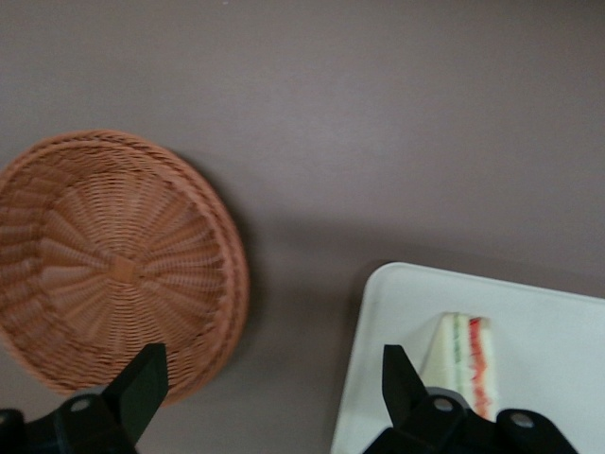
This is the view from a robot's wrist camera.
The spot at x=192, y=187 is 0.061m above the table.
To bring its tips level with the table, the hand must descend 0.240m.
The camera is 0.392m above the table.
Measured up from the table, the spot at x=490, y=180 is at 0.000m.
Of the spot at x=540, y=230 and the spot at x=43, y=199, the spot at x=540, y=230 is lower.
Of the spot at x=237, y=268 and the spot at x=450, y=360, the spot at x=450, y=360 is lower.
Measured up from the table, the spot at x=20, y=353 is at 0.051m.
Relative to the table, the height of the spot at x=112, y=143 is 0.059m.
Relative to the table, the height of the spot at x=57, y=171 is 0.033m.
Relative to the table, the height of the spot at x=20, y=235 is 0.028m.
